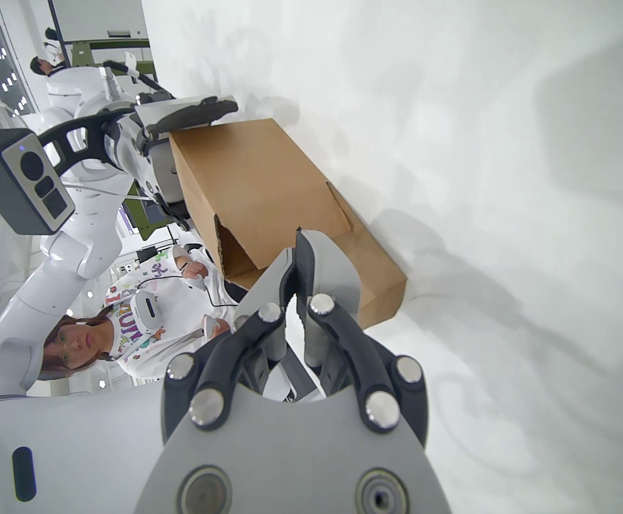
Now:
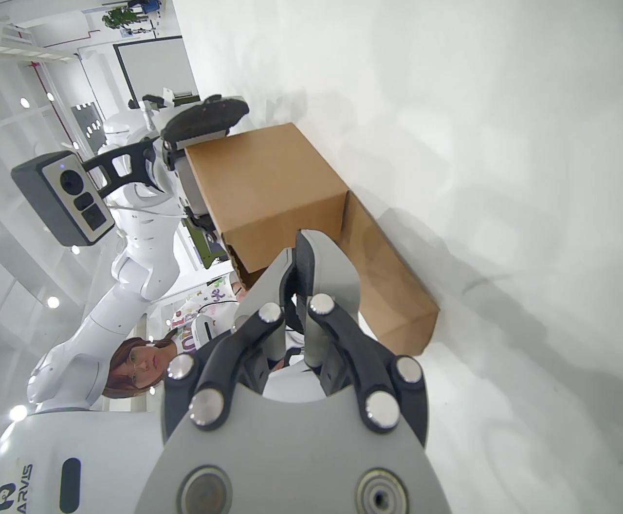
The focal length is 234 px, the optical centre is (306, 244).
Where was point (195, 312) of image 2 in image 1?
[133, 287]
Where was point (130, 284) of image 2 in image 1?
[64, 261]
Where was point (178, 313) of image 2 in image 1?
[112, 289]
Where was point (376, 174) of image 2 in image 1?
[360, 200]
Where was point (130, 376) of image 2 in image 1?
[60, 356]
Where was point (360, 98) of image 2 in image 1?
[357, 138]
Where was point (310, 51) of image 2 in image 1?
[312, 76]
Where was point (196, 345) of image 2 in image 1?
[138, 323]
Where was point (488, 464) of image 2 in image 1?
hidden
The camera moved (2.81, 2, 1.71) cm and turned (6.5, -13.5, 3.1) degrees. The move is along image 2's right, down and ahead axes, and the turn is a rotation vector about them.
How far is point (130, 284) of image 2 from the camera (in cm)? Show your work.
Match in image 1: (64, 261)
Lens distortion: too large to triangulate
Depth by eye ≈ 47.3 cm
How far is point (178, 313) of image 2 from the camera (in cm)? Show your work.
Match in image 1: (112, 289)
Lens distortion: too large to triangulate
Depth by eye ≈ 94.8 cm
